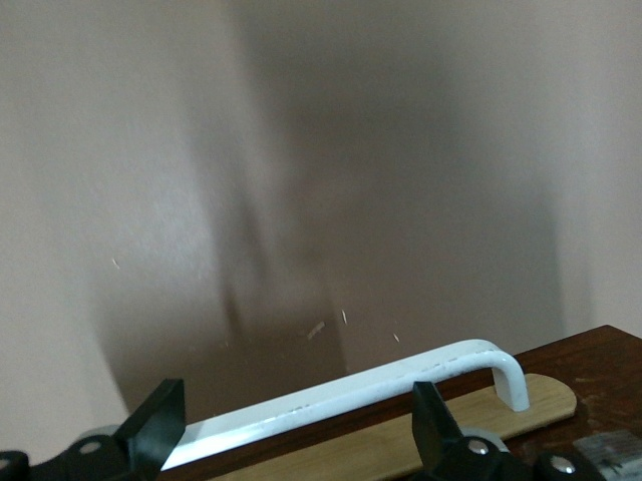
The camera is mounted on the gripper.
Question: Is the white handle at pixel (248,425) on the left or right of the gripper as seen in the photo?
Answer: Left.

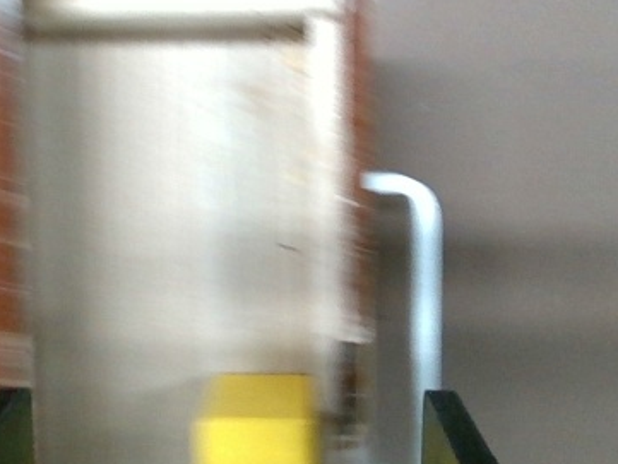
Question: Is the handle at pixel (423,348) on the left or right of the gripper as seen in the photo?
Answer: Right.

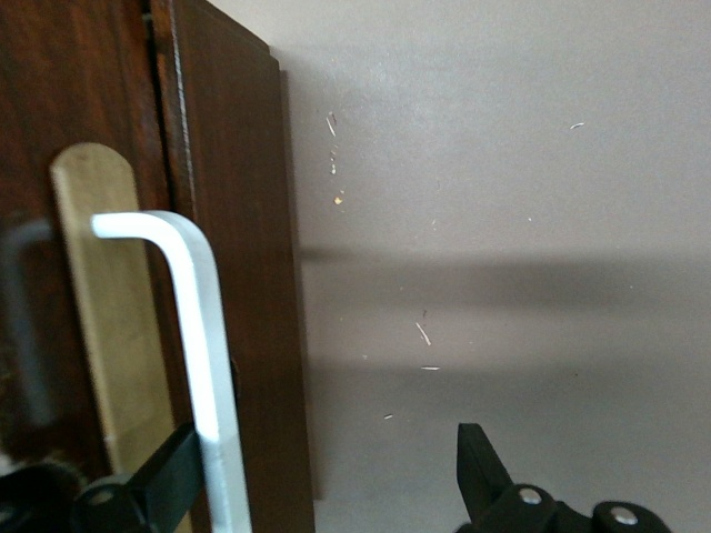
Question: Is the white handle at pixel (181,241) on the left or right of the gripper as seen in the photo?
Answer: Left.

